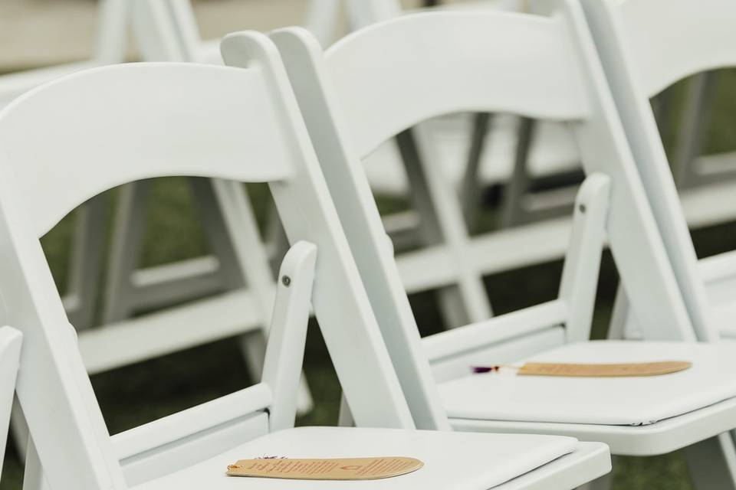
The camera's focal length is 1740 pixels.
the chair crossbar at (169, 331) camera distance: 2.26 m
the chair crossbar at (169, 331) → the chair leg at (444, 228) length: 0.40 m
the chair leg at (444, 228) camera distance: 2.36 m
